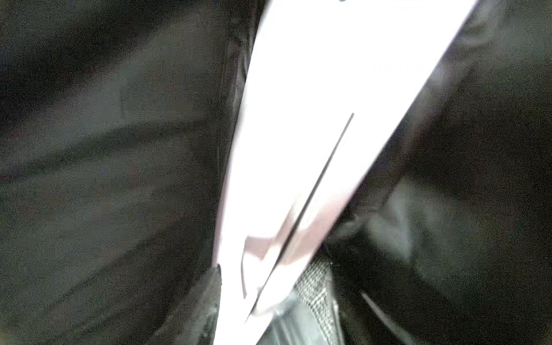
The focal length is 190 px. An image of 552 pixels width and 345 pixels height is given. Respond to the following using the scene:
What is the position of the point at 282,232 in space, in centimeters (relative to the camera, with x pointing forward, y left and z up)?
(10.0, -0.5, -3.0)

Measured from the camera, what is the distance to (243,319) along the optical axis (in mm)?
121

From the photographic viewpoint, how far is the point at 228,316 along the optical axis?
0.129 meters

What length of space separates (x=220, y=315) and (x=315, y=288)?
0.150ft

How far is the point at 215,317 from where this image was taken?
0.077 m

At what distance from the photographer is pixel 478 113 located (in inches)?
2.79

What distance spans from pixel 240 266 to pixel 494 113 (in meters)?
0.137

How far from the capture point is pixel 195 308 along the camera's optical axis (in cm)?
6.7

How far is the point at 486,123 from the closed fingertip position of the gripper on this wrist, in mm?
105

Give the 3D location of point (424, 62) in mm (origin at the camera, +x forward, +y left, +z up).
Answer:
(65, -51, 33)

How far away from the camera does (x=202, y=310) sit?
67 mm

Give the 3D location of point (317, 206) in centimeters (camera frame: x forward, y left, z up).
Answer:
(8.9, -2.0, -1.6)

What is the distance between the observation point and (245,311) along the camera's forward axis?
12.0cm

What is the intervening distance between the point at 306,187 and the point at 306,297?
0.054 meters

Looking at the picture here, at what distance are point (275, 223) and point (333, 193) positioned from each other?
0.118 feet

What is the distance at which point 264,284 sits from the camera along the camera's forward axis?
0.356 feet

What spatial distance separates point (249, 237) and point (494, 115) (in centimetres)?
12.1

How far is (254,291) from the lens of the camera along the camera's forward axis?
0.372 feet

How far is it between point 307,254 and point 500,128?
0.284 feet
